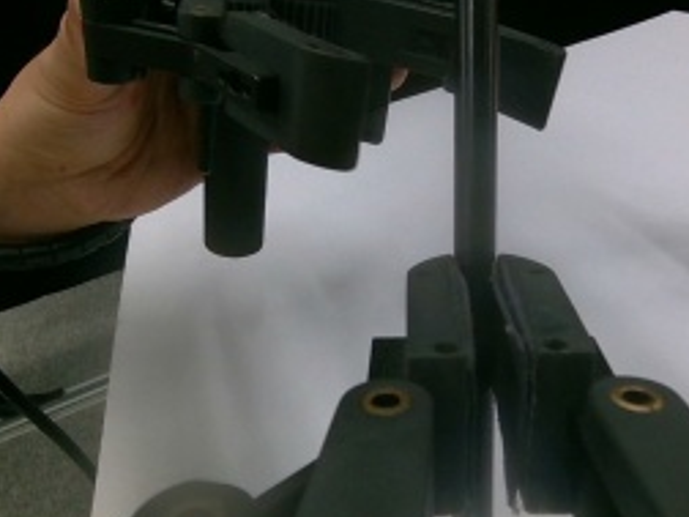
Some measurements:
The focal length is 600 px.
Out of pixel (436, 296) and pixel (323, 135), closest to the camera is pixel (436, 296).
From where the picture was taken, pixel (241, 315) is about 314 mm away.
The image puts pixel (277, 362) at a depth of 278 mm.
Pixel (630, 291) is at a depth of 246 mm.
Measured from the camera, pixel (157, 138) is 249 mm away.
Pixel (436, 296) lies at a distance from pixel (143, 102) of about 184 mm.
